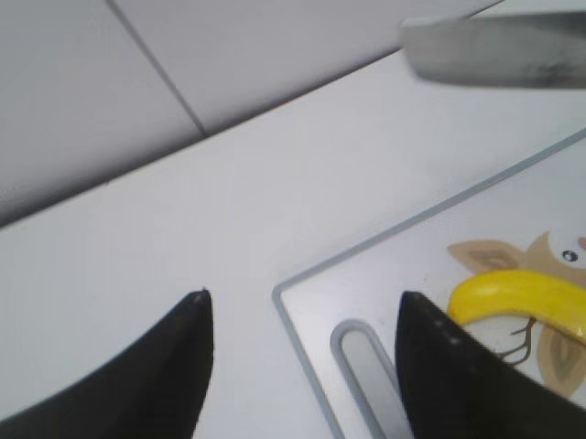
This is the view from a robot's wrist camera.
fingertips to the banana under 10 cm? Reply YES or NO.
NO
